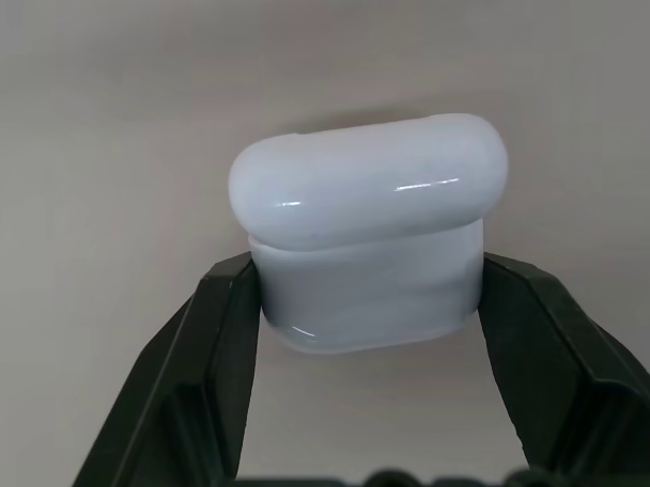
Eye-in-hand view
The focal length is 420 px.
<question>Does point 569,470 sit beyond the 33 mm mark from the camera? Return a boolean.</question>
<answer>true</answer>
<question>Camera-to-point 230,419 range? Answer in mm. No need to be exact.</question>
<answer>~68 mm</answer>
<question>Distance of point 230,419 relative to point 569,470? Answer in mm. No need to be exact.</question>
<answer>~55 mm</answer>
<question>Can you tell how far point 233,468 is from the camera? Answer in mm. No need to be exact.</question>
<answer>~69 mm</answer>
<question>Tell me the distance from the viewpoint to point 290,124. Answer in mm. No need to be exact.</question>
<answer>~95 mm</answer>
